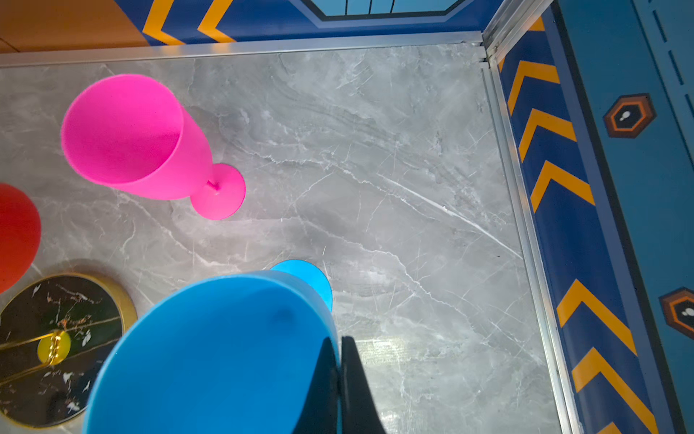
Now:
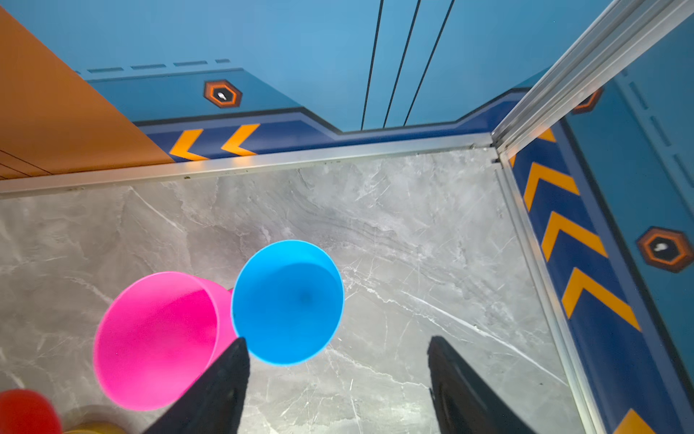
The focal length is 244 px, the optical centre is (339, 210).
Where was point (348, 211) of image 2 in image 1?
[328, 98]
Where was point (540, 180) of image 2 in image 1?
[525, 77]
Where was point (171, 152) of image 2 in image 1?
[145, 30]
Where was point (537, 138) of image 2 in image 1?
[527, 31]
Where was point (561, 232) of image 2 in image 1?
[538, 128]
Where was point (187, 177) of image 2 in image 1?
[163, 58]
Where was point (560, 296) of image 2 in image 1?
[529, 193]
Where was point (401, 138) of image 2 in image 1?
[388, 32]
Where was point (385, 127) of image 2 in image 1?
[371, 13]
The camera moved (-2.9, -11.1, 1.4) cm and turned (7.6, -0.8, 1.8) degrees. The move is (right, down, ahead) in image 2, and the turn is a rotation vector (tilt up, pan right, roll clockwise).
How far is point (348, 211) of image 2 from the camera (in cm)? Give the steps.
In image 1: (328, 98)
Lens distortion: small, but non-square pixels can throw off triangulation
Depth by eye ≈ 37.8 cm
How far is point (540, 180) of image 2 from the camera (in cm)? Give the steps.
In image 1: (525, 77)
Lens distortion: small, but non-square pixels can throw off triangulation
Depth by eye ≈ 40.2 cm
